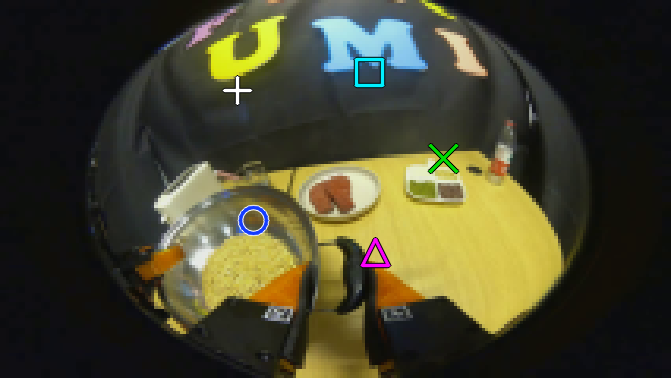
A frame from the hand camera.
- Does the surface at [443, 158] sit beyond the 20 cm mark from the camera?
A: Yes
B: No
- A
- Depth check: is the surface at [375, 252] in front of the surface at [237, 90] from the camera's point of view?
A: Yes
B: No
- A
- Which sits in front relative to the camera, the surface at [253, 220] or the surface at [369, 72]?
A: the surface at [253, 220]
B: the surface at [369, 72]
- A
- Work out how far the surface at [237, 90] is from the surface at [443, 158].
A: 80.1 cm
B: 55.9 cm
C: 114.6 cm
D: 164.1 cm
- A
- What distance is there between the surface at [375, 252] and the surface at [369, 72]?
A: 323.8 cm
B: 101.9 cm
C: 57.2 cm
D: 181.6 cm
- C
